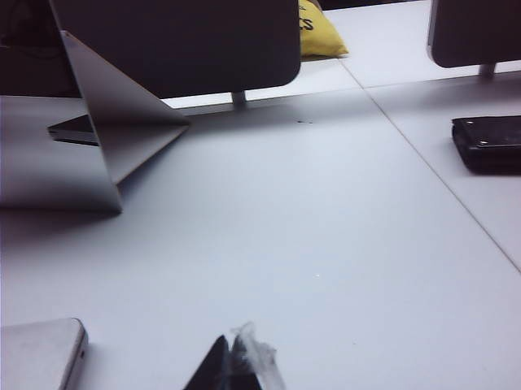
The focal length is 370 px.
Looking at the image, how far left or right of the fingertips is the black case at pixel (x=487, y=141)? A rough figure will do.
23 cm right

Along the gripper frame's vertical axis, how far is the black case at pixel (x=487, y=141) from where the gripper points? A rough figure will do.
7 cm down

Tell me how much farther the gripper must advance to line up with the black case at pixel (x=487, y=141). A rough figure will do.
30 cm

